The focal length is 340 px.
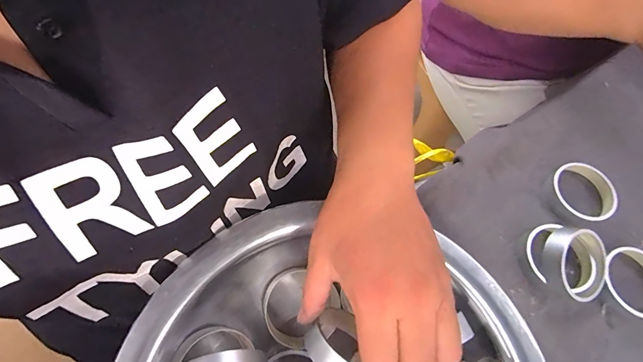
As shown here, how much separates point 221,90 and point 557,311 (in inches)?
13.75

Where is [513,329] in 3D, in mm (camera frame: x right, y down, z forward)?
(146, 112, 255)

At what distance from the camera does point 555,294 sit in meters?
0.31

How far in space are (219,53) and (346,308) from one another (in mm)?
226

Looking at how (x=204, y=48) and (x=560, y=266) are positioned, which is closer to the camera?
(x=204, y=48)

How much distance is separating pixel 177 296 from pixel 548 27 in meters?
0.48

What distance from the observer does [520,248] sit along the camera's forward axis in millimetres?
336

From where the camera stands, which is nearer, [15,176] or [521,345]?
[15,176]

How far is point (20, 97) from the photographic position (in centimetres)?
16.5

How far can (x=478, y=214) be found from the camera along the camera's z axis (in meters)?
0.36

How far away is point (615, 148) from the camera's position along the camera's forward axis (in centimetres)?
39.1

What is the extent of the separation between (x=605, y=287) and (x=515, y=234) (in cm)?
8.6

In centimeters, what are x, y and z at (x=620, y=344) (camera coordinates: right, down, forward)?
(27.3, 14.9, 30.7)

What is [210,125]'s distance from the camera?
0.669 feet

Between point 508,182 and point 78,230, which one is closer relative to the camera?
point 78,230

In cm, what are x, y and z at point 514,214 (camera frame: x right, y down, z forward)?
(20.2, 3.5, 35.3)

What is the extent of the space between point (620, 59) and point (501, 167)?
25.1 centimetres

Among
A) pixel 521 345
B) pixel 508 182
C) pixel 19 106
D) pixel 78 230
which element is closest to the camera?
pixel 19 106

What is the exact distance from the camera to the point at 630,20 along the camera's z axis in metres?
0.35

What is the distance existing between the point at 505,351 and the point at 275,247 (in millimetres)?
199

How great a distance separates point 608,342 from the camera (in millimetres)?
308

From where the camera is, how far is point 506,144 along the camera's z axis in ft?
1.33

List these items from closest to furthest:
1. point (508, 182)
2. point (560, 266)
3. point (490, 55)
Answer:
point (560, 266) < point (508, 182) < point (490, 55)
